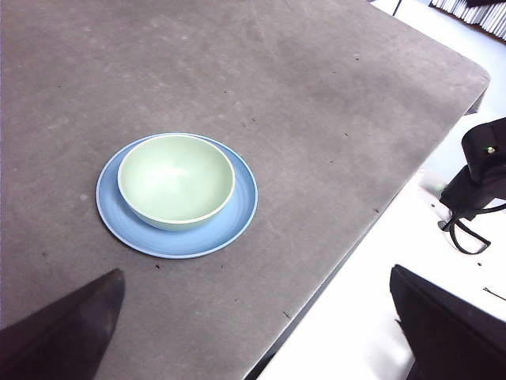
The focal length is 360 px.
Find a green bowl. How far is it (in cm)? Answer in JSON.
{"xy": [176, 180], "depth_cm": 49.9}
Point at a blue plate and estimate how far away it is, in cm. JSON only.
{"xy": [224, 229], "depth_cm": 46.2}
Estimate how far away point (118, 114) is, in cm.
56.0
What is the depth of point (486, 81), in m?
0.854
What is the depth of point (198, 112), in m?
0.597
